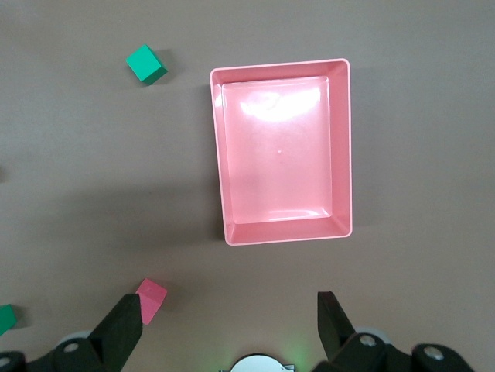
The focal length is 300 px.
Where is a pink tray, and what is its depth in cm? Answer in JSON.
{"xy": [282, 115], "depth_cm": 61.4}
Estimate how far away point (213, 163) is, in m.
0.64
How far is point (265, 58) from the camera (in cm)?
59.3
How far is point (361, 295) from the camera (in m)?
0.70
